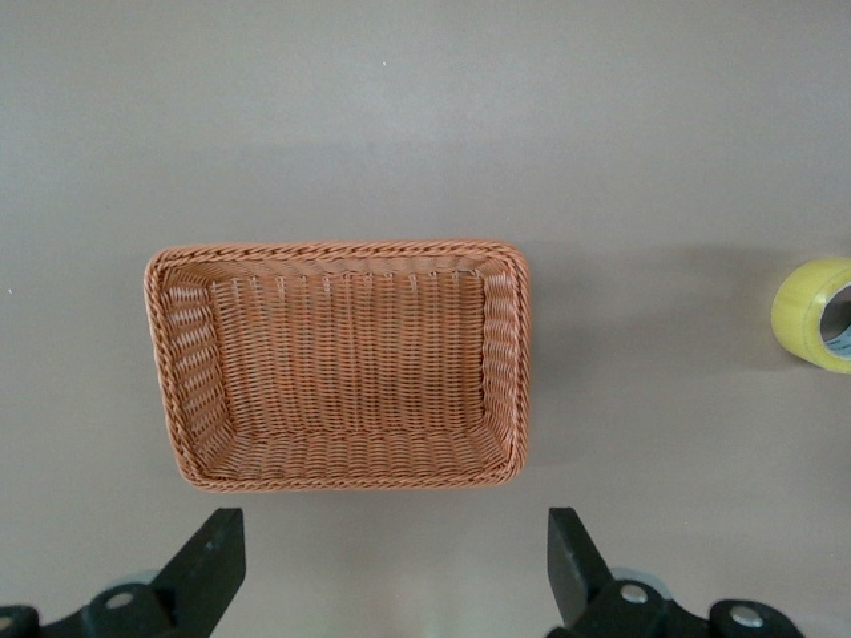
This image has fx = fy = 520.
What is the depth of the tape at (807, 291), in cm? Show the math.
Physical size ≈ 10.1 cm
Edge pixels: (811, 261), (811, 362)
Apparent size = 362 − 261 = 101 px
Depth = focal length × physical size ÷ apparent size = 520 × 10.1 ÷ 101 = 52.0 cm
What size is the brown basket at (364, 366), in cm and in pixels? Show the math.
Physical size ≈ 33.9 cm
Edge pixels: (159, 369), (527, 362)
Apparent size = √((527 − 159)² + (369 − 362)²) = 368 px
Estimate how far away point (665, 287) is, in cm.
52.3
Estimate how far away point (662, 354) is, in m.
0.542
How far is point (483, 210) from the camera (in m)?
0.501
